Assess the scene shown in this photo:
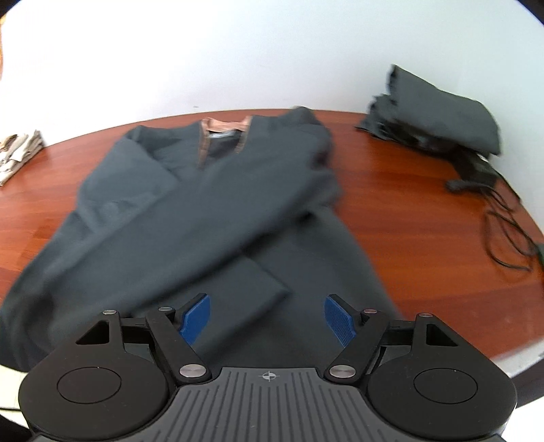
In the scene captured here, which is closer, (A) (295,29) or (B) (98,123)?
(A) (295,29)

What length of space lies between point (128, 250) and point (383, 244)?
0.309m

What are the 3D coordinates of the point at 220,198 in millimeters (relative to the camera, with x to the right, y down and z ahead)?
(-62, -47, 296)

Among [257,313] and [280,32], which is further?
[280,32]

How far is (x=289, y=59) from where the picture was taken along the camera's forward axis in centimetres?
56.2

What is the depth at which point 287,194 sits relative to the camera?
0.272 meters

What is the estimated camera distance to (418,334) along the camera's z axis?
0.070 m

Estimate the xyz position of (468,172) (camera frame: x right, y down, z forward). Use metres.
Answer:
(0.395, -0.131, 0.387)

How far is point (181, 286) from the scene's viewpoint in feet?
0.769

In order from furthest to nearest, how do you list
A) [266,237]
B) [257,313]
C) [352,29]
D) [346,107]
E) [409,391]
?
1. [346,107]
2. [352,29]
3. [266,237]
4. [257,313]
5. [409,391]

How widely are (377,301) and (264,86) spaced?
0.639 m

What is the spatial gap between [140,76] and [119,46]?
137 mm

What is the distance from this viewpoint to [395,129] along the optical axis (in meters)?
0.488

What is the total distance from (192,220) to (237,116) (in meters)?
0.473

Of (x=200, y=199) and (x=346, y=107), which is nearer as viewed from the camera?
(x=200, y=199)

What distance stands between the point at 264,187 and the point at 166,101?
0.602 m

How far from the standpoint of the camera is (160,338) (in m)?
0.071

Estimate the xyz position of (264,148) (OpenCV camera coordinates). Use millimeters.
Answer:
(-10, -125, 341)

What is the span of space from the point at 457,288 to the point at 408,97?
38.5 centimetres

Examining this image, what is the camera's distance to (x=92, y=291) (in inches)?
8.99

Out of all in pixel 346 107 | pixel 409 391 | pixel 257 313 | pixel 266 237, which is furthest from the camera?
pixel 346 107

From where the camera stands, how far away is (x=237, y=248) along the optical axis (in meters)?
0.252

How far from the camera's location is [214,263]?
0.245m
